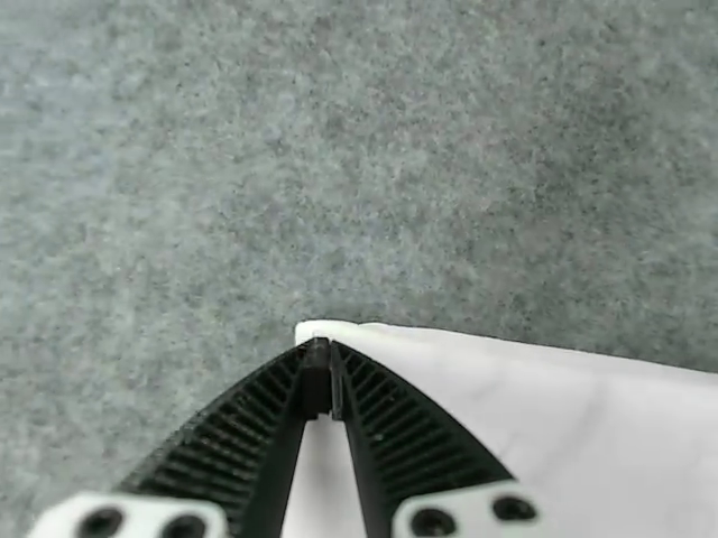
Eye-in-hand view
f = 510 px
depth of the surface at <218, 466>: 8.6 centimeters
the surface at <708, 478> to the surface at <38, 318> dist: 18.4 centimeters
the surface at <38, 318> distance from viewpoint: 13.1 centimeters
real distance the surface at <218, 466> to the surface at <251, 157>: 8.2 centimeters
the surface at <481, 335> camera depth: 14.0 centimeters
